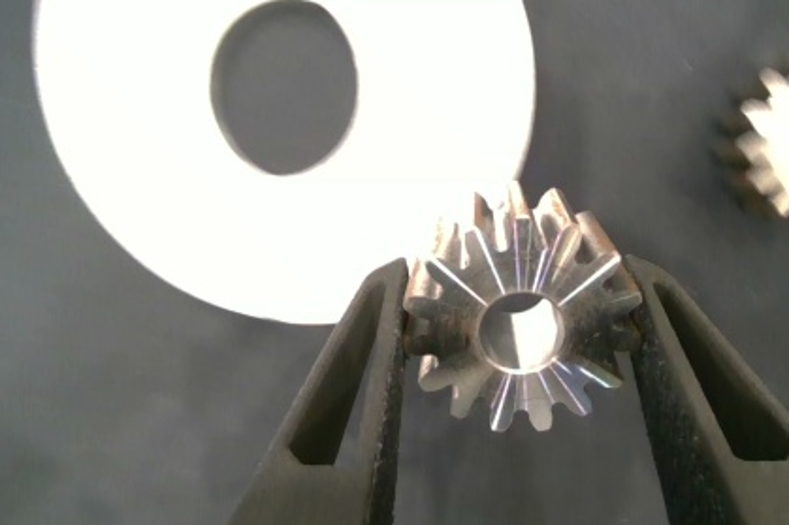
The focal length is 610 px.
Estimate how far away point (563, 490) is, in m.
0.205
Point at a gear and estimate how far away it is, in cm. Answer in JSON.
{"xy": [520, 292], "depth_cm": 10.5}
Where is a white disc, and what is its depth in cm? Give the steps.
Position in the image: (262, 239)
Edges: (55, 144), (526, 144)
Apparent size = 526 - 55 = 471 px
True size ≈ 13.8 cm
Distance from the camera = focal length · true size / apparent size = 610 · 13.8 / 471 = 17.9 cm
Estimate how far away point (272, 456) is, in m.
0.076
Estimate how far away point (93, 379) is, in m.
0.209
